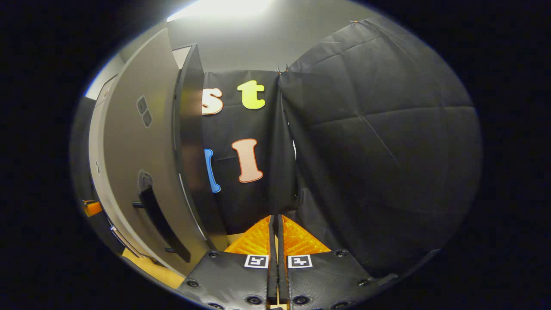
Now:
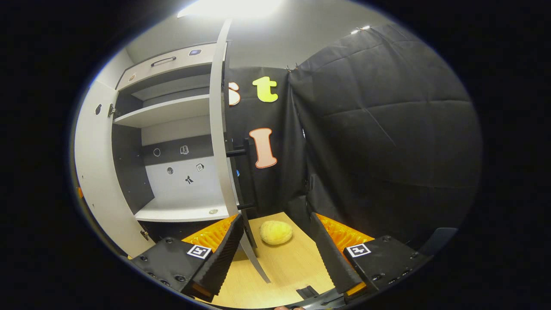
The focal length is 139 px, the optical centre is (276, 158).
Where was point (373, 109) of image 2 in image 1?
[372, 116]
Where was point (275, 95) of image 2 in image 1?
[262, 101]
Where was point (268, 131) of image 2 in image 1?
[253, 142]
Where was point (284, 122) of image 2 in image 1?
[273, 132]
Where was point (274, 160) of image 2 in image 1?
[260, 174]
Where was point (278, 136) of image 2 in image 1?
[265, 148]
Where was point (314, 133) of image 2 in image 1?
[304, 145]
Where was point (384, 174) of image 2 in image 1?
[381, 197]
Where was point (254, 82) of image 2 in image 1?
[239, 87]
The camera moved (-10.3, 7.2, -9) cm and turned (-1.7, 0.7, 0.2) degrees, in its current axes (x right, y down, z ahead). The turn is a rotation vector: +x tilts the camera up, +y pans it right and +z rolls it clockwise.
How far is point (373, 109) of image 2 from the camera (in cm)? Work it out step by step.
In image 1: (372, 116)
Lens distortion: too large to triangulate
Depth ~ 48.7 cm
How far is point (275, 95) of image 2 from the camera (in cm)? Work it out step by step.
In image 1: (262, 101)
Lens distortion: too large to triangulate
Depth ~ 99.2 cm
